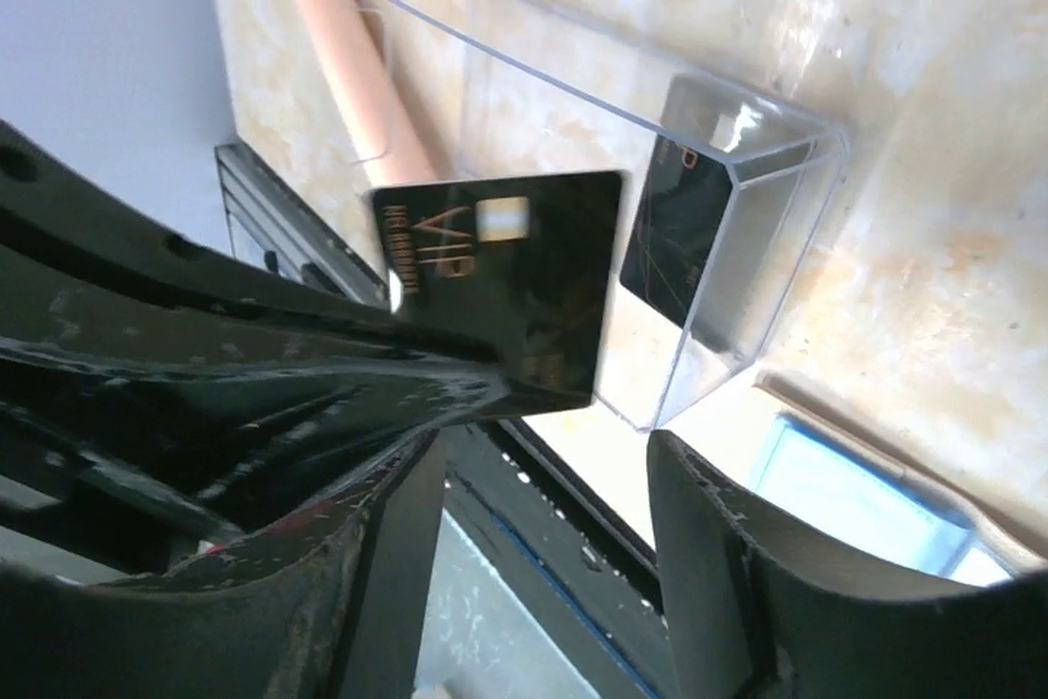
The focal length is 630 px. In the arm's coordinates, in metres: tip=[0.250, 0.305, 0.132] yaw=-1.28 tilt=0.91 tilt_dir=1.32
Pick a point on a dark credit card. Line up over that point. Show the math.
Dark credit card: at (495, 243)
Where the gripper would land: (793, 317)
Offset right in the picture ≈ -0.020 m
Offset up in the picture ≈ 0.042 m
Picture right, in the arm's axes = (cos(yaw), sin(yaw)) = (cos(-1.28), sin(-1.28)) = (0.287, -0.958)
Picture up, in the arm's axes = (-sin(yaw), cos(yaw)) = (0.958, 0.287)
Move = offset right × picture right + offset up × picture up = -0.020 × (0.287, -0.958) + 0.042 × (0.958, 0.287) = (0.034, 0.031) m
Goal = tip + move = (0.250, 0.305) + (0.034, 0.031) = (0.284, 0.336) m
Length of the move = √(0.034² + 0.031²) = 0.046 m
Lined up before moving (within 0.02 m)? 0.046 ≥ 0.02, so no
